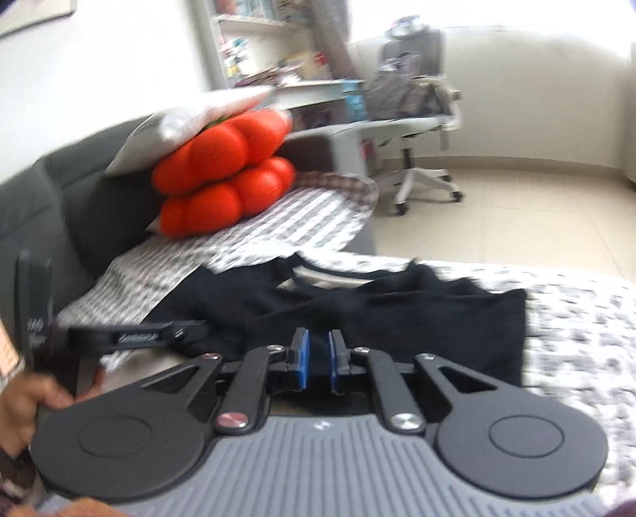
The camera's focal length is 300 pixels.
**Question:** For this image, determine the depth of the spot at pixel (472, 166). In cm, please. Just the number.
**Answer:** 186.8

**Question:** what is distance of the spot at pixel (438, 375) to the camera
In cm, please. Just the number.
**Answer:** 7.5

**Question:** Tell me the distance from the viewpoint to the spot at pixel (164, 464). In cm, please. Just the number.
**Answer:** 4.0

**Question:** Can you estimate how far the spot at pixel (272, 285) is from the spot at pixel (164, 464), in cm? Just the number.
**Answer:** 30.3

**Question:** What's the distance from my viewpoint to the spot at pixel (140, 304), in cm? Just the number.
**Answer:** 44.7

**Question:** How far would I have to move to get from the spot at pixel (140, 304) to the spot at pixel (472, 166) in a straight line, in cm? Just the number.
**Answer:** 215.7

